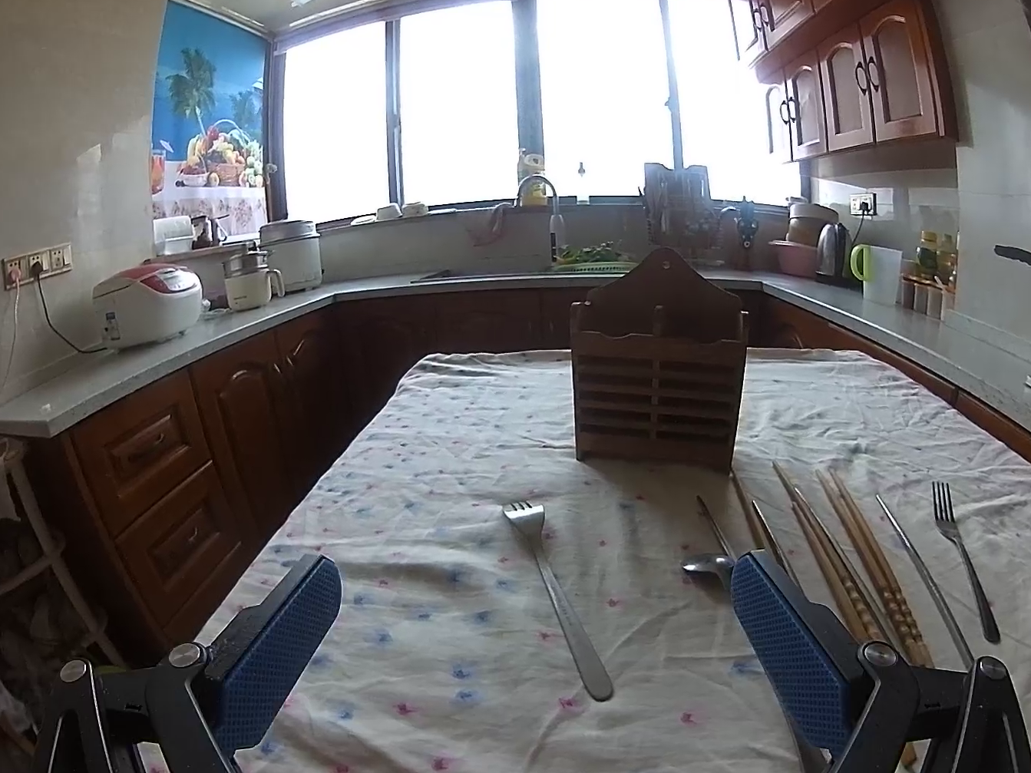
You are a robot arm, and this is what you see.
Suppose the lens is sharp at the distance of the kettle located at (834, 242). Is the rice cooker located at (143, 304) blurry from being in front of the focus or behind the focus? in front of the focus
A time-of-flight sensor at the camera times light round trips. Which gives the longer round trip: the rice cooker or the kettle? the kettle
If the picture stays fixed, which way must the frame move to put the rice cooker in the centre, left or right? left
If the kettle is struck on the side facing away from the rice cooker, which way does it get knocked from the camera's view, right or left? left
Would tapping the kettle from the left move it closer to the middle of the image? no
